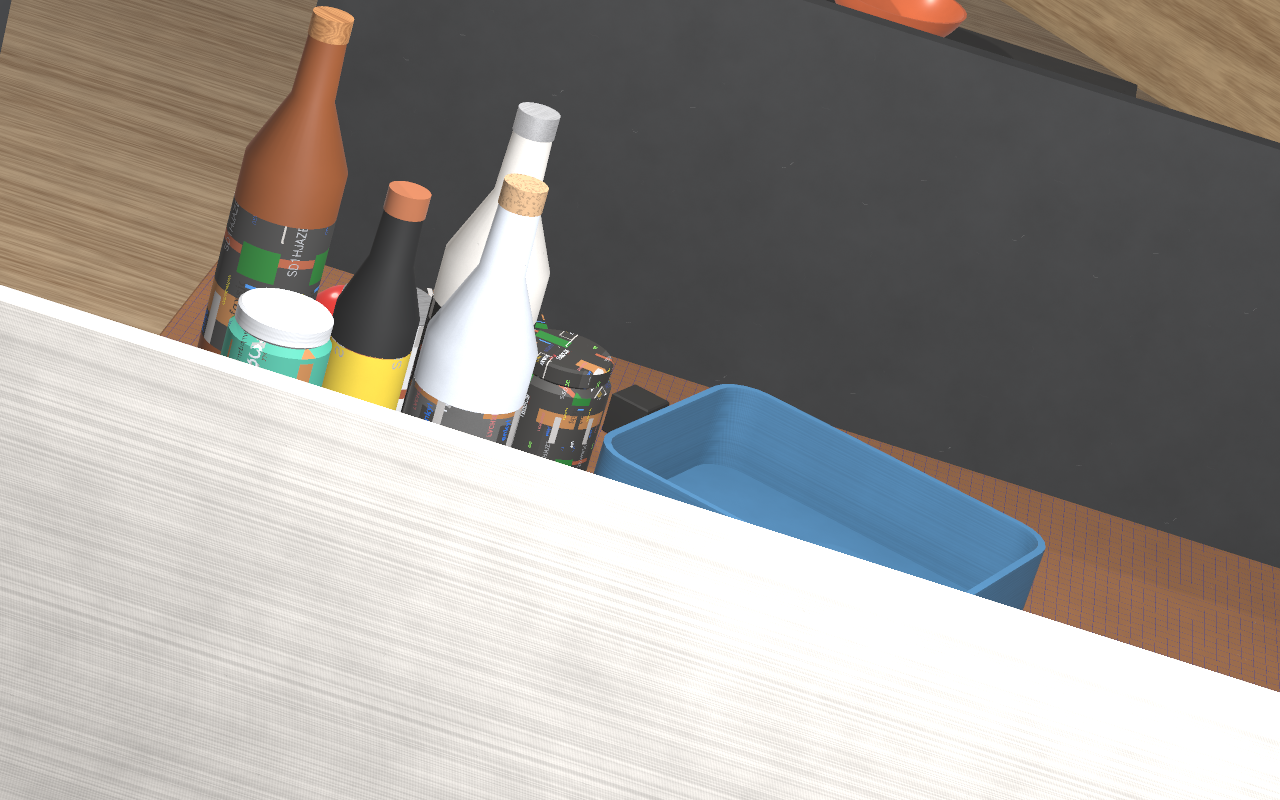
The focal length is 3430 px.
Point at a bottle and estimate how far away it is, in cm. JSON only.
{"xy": [287, 186], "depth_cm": 245.1}
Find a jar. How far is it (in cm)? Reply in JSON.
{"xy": [564, 399], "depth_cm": 250.6}
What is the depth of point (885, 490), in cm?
259.7
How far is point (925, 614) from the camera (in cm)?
189.6
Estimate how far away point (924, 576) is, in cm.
258.0
